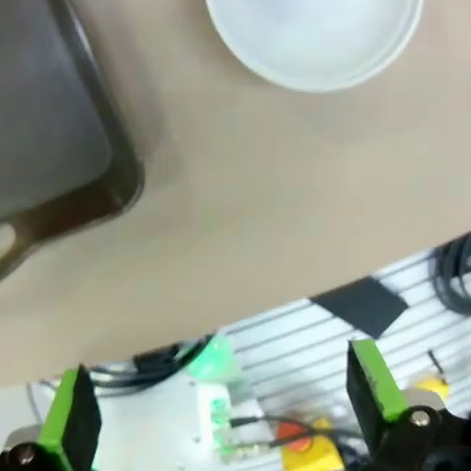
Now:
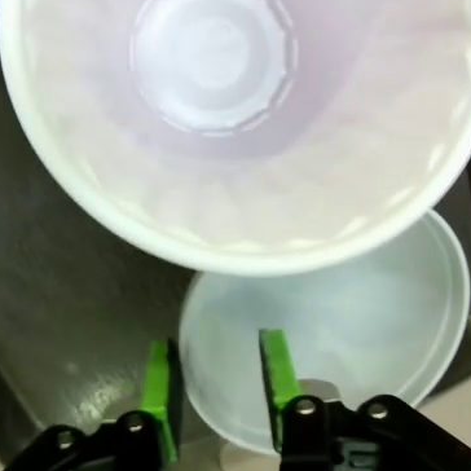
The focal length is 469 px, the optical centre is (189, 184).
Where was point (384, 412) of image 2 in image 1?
on the gripper
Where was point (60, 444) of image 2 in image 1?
on the gripper
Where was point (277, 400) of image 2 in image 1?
on the gripper
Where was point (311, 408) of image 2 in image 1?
on the gripper
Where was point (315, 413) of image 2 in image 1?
on the gripper
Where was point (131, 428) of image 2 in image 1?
on the gripper
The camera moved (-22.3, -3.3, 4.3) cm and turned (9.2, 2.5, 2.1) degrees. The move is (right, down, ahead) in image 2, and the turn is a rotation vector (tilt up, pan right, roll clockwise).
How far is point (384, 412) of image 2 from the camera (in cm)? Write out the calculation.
Match in image 1: it moves with the camera, so can't triangulate
Depth ≈ 8.7 cm
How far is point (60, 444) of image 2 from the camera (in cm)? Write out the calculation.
Match in image 1: it moves with the camera, so can't triangulate
Depth ≈ 9.0 cm
